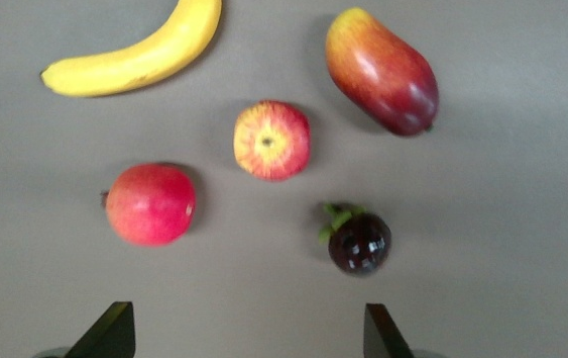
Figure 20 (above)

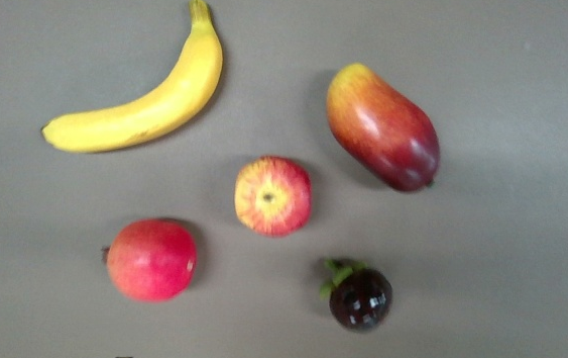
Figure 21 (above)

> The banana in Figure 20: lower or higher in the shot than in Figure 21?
higher
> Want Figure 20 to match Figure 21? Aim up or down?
up
